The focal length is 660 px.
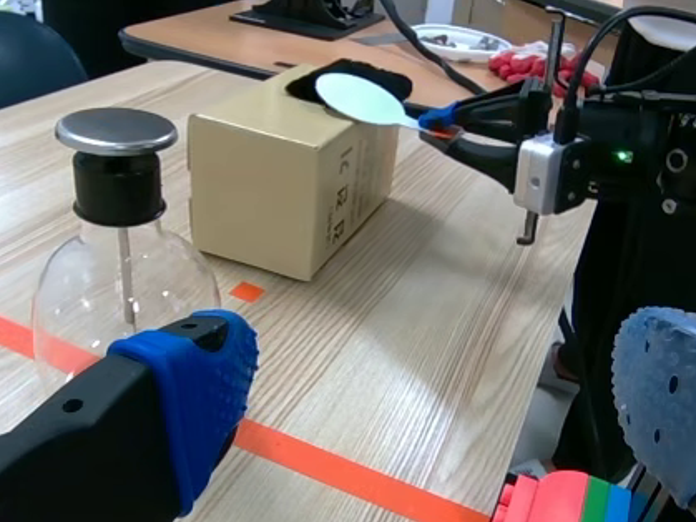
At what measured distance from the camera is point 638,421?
0.113m

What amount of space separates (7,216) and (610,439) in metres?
0.868

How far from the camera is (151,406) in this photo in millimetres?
98

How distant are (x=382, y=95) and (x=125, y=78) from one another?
44.3 centimetres

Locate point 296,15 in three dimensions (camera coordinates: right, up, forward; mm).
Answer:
(-86, 414, 1148)

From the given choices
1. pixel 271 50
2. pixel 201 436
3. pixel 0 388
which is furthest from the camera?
pixel 271 50

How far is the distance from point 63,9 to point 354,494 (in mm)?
1252

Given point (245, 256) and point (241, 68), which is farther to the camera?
point (241, 68)

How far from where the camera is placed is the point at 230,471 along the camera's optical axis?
328mm

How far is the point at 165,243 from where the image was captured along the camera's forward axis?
1.057 feet

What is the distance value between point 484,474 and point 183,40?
825 mm

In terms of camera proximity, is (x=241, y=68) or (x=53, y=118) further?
(x=241, y=68)

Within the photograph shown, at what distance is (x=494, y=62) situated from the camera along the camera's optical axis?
1022 millimetres

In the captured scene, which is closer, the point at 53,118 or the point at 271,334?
the point at 271,334

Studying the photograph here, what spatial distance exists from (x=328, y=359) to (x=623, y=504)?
0.199 metres

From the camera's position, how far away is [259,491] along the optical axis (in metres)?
0.319

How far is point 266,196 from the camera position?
453 millimetres

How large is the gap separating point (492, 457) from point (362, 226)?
0.261 meters

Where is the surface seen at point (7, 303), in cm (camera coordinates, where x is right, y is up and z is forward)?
(-21.9, -2.8, 42.9)

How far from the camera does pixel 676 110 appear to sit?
408mm

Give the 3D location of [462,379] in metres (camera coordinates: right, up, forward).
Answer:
(0.072, -0.075, 0.402)

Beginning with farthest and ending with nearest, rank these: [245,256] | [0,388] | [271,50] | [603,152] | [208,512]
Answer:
[271,50] > [245,256] > [603,152] > [0,388] > [208,512]

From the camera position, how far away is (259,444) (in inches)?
13.59
